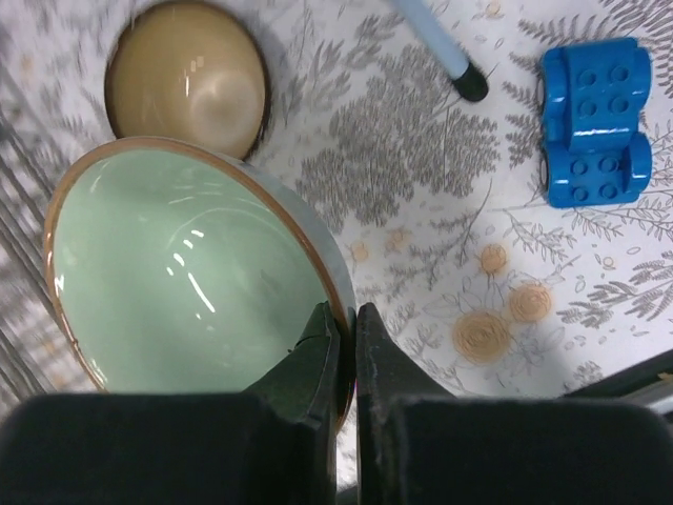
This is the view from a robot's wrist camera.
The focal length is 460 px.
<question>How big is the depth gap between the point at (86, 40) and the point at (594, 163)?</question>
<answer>About 89 mm.</answer>
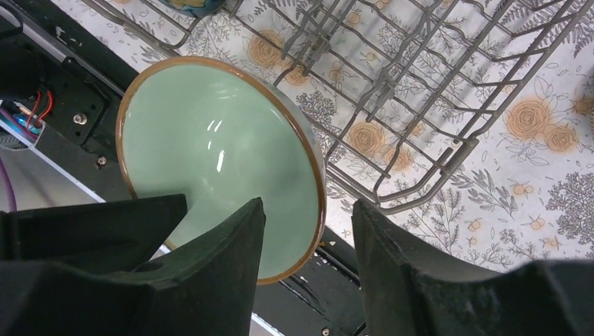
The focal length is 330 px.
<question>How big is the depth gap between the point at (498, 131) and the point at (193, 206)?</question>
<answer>About 142 mm.</answer>
